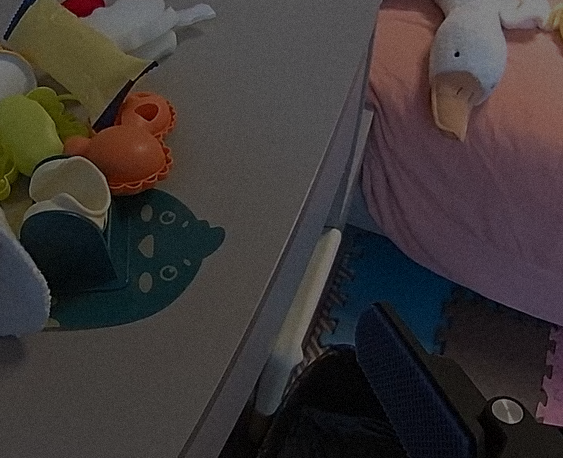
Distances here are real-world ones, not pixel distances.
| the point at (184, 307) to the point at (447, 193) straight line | 29.6 in |
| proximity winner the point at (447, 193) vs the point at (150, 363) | The point at (150, 363) |
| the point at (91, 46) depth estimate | 9.3 in |
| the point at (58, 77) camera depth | 9.7 in |
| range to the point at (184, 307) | 7.9 in |
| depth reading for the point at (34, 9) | 10.6 in |
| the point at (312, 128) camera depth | 10.7 in |
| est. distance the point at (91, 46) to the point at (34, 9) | 3.3 in |
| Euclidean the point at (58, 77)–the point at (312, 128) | 6.0 in |
